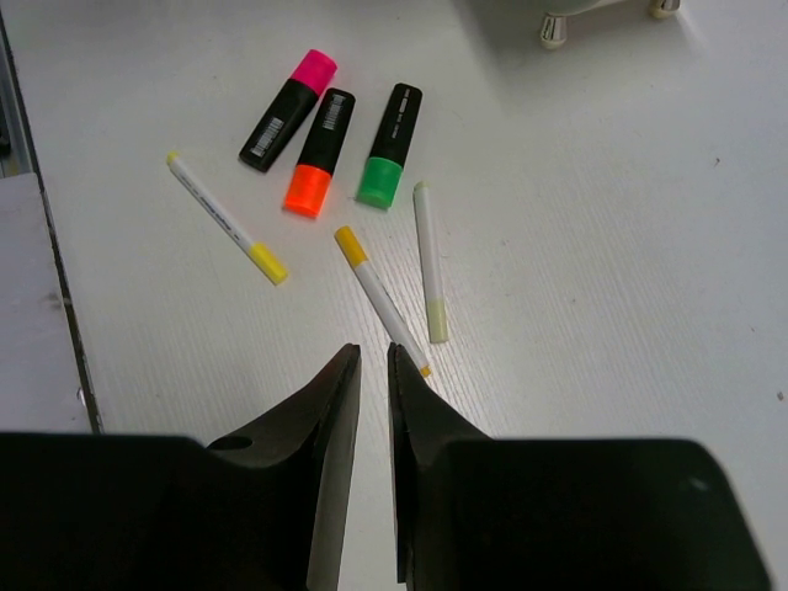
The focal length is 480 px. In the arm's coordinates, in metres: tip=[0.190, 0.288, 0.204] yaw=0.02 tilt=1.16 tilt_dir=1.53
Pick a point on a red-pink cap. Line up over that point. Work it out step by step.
Red-pink cap: pixel (315, 70)
Where the gripper would land: (342, 399)
Error right in the picture ≈ -0.031 m
Error up in the picture ≈ 0.246 m
Picture right, in the arm's axes = (cos(yaw), sin(yaw)) = (cos(0.02), sin(0.02)) = (1.000, 0.020)
Picture up, in the arm's axes = (-sin(yaw), cos(yaw)) = (-0.020, 1.000)
Move = error right × picture right + error up × picture up = -0.031 × (1.000, 0.020) + 0.246 × (-0.020, 1.000) = (-0.036, 0.245) m
New position = tip + move = (0.190, 0.288) + (-0.036, 0.245) = (0.154, 0.533) m
Length of the move = √((-0.036)² + 0.245²) = 0.248 m
Lined up to begin with (within 0.02 m)? 0.248 ≥ 0.02, so no
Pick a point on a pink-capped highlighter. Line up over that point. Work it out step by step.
Pink-capped highlighter: pixel (297, 99)
Where the gripper would land: (342, 399)
Error right in the picture ≈ -0.044 m
Error up in the picture ≈ 0.219 m
Picture right, in the arm's axes = (cos(yaw), sin(yaw)) = (cos(0.02), sin(0.02)) = (1.000, 0.020)
Picture up, in the arm's axes = (-sin(yaw), cos(yaw)) = (-0.020, 1.000)
Move = error right × picture right + error up × picture up = -0.044 × (1.000, 0.020) + 0.219 × (-0.020, 1.000) = (-0.048, 0.218) m
New position = tip + move = (0.190, 0.288) + (-0.048, 0.218) = (0.142, 0.506) m
Length of the move = √((-0.048)² + 0.218²) = 0.223 m
Lined up to begin with (within 0.02 m)? 0.223 ≥ 0.02, so no
